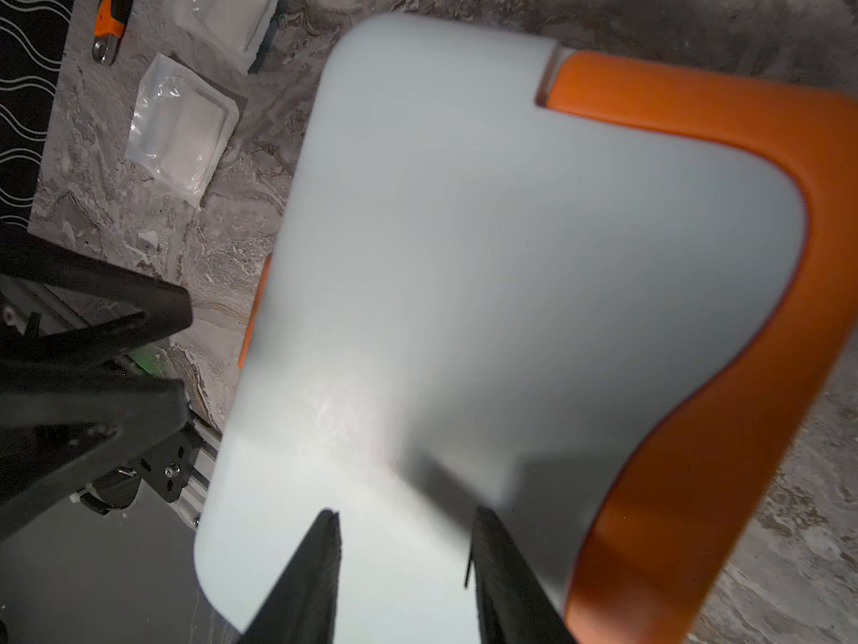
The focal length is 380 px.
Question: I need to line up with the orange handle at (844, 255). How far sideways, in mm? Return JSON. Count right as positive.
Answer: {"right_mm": 88}

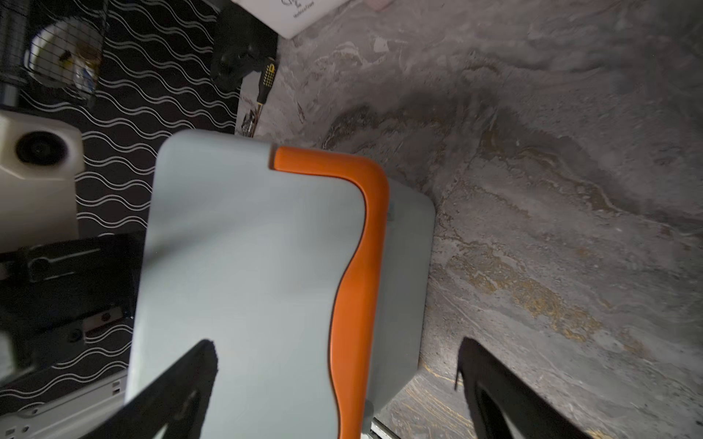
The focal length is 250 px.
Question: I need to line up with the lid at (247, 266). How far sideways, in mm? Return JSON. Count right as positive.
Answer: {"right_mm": -59}

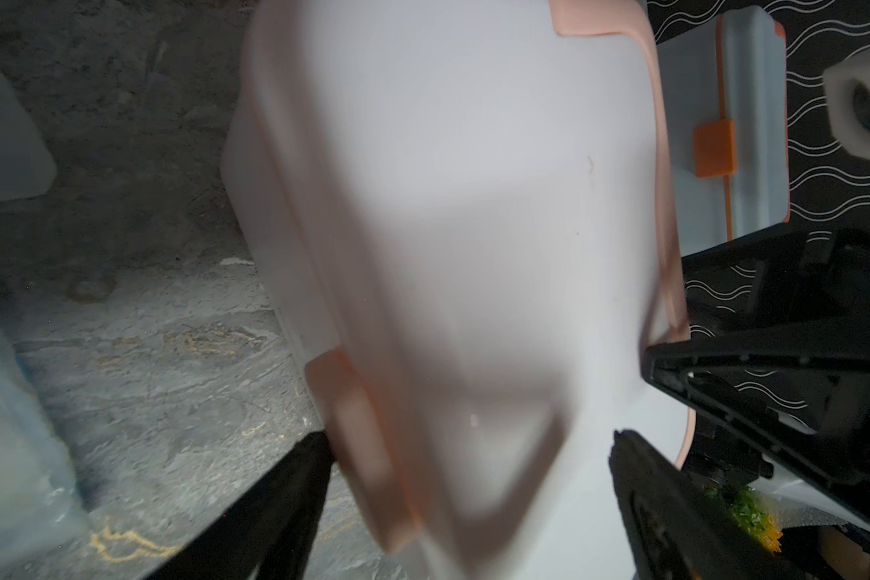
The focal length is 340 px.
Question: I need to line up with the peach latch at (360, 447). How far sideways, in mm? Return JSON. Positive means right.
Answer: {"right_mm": -30}

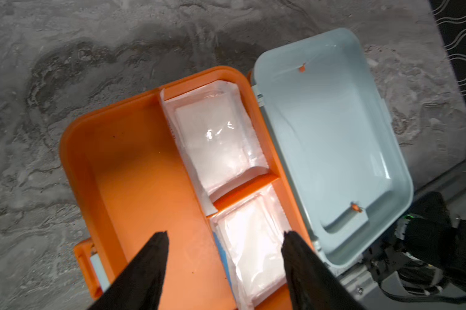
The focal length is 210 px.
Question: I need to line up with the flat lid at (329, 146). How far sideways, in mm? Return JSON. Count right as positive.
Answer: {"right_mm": 122}

